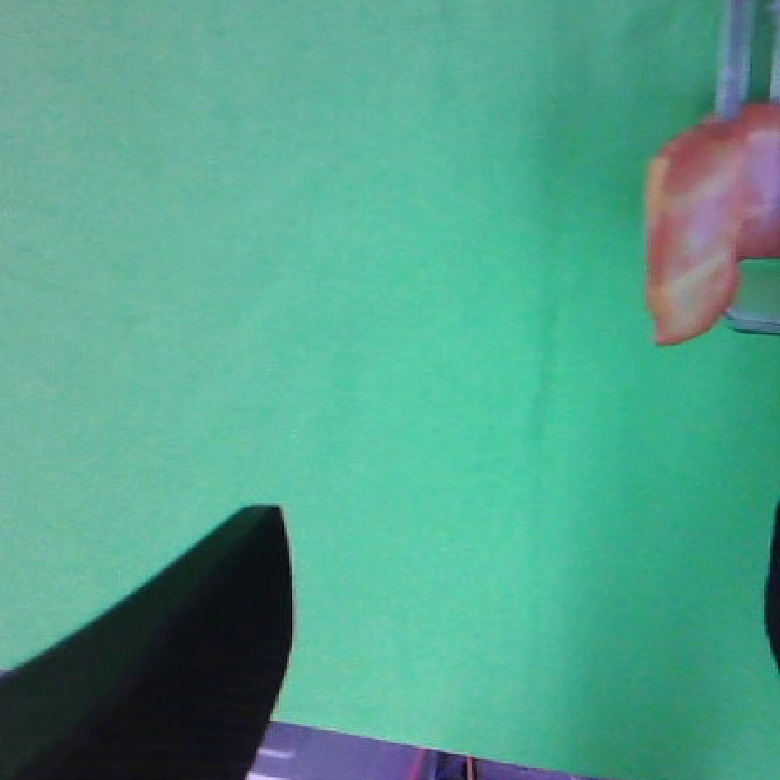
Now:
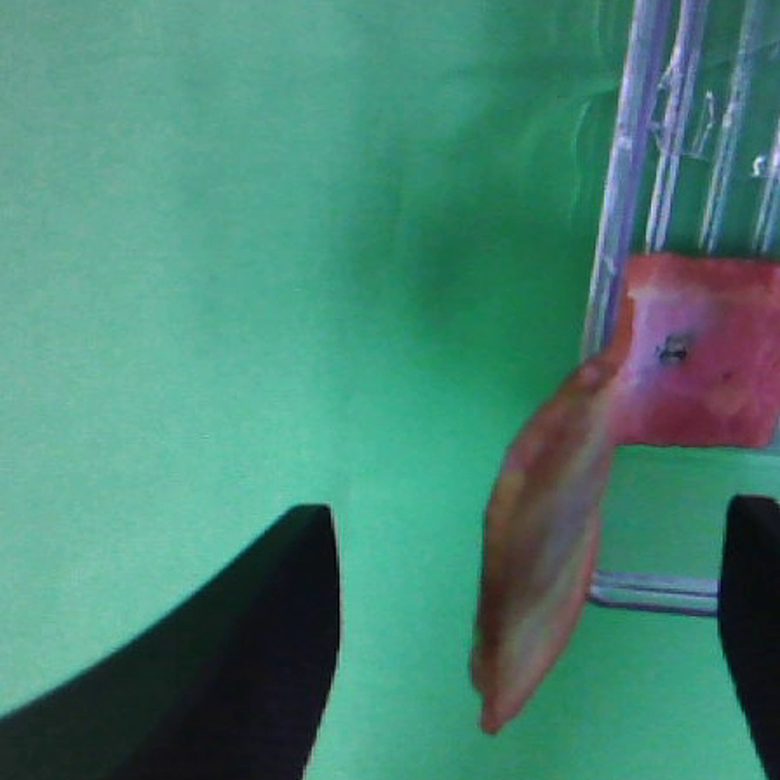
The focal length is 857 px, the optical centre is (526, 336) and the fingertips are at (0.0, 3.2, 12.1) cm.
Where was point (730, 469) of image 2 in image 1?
out of view
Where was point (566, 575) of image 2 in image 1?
[706, 263]
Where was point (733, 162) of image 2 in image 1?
out of view
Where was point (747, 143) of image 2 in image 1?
out of view
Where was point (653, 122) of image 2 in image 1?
[769, 5]
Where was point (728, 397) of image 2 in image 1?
out of view
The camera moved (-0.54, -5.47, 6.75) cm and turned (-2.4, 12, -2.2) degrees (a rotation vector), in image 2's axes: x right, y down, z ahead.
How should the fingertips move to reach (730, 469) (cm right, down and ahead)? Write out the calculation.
Same point in image 1: out of view, so can't triangulate
Depth by eye: about 19.9 cm
Right of the camera = (x - centre x) * depth / focal length = (730 - 526) * 19.9 / 857 = 4.7 cm
Down from the camera = (y - centre y) * depth / focal length = (469 - 336) * 19.9 / 857 = 3.1 cm
From the fingertips = (right, down, depth) - fingertips = (4.7, 3.1, 19.9) - (0.0, 3.2, 12.1) = (4.7, -0.1, 7.8) cm
Between the fingers? no
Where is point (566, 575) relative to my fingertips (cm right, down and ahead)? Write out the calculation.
Same point in image 1: (706, 263)
Lens distortion: small
Without the rotation = (706, 263) rotated by (2.4, -12, 2.2) degrees = (528, 232)
Disparity in y = 232 - 575 = -343 px
Pixels from centre = 232 - 336 = -104 px
Depth = (focal length * move down - pixels from centre * move ahead) / disparity = (857 * (-5.47) - (-104) * 6.75) / (-343) = (-4687.79 - (-702)) / (-343) = -3985.79 / (-343) = 11.6 cm
Right of the camera = (x - centre x) * depth / focal length = (566 - 526) * 11.6 / 857 = 0.5 cm
Down from the camera = (y - centre y) * depth / focal length = (575 - 336) * 11.6 / 857 = 3.2 cm
From the fingertips = (right, down, depth) - fingertips = (0.5, 3.2, 11.6) - (0.0, 3.2, 12.1) = (0.5, 0.0, -0.5) cm
Between the fingers? yes
